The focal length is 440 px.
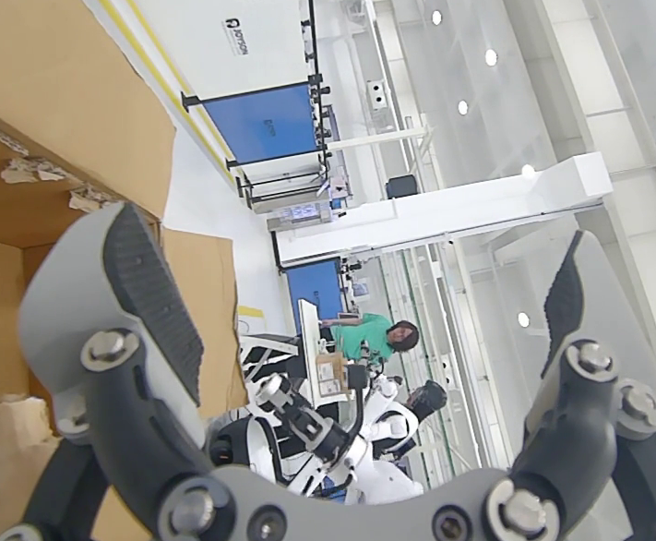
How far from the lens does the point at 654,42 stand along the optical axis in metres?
4.169

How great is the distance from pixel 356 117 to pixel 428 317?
3.539m

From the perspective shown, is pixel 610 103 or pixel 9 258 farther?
pixel 610 103

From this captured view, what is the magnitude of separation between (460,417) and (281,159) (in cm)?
521.7

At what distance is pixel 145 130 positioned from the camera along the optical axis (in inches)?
18.07

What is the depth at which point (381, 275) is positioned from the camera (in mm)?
7714

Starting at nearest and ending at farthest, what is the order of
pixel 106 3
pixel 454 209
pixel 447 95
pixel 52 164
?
pixel 52 164 < pixel 106 3 < pixel 454 209 < pixel 447 95

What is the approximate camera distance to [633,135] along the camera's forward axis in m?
4.550

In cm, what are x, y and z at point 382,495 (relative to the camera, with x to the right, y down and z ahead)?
(7.8, 31.8, 65.4)

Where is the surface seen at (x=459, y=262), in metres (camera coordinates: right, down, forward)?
(2.245, -0.133, 7.388)

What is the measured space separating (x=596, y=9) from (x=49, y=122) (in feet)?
20.208

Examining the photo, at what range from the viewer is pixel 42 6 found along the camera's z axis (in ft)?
0.943

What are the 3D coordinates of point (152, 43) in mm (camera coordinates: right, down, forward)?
(-1146, -1466, 2754)

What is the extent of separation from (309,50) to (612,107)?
371.0cm

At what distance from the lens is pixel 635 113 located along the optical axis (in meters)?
4.508

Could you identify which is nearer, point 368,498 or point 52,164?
point 52,164

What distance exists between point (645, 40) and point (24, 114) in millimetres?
5935

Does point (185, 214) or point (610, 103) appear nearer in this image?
point (185, 214)

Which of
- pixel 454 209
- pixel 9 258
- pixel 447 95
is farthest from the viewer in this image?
pixel 447 95

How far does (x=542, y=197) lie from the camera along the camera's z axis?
17.763 feet

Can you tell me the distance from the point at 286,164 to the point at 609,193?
354.8 cm

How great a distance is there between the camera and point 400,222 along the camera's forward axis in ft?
19.336

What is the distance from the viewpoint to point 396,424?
2826mm
